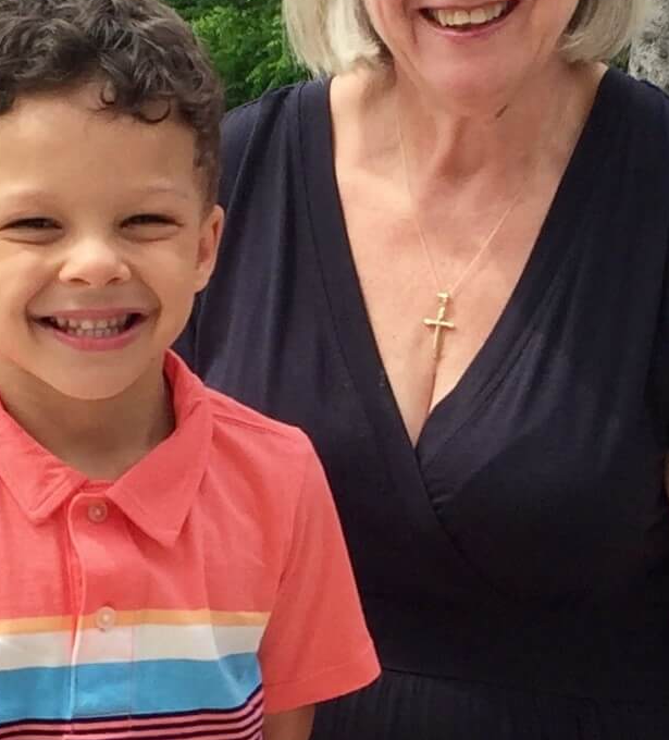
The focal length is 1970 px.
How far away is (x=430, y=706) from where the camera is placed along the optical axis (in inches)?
58.9

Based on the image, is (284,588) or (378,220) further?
(378,220)

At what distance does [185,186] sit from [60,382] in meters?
0.14

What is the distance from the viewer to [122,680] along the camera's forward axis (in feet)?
3.76

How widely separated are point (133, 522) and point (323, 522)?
14 cm

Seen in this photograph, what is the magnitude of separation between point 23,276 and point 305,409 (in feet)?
1.28

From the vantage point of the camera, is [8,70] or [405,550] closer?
[8,70]

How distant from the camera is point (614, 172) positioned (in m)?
1.50

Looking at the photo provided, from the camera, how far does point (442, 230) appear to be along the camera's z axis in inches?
61.8

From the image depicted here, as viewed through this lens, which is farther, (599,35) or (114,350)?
(599,35)

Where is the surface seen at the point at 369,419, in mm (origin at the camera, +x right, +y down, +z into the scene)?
(26, 37, 1477)

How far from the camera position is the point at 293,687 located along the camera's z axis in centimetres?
124

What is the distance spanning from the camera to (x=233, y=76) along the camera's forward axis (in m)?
20.7

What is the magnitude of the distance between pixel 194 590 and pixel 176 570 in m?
0.02

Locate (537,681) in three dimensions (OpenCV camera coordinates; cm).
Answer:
(15, 24, 149)

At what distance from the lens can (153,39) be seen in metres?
1.19

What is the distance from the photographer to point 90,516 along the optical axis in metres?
1.18

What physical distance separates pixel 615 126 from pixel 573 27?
0.14 metres

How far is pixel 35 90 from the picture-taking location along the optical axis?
116 centimetres

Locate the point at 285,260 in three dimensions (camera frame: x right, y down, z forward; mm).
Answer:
(-38, -86, 1569)

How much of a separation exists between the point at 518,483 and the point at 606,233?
204 mm
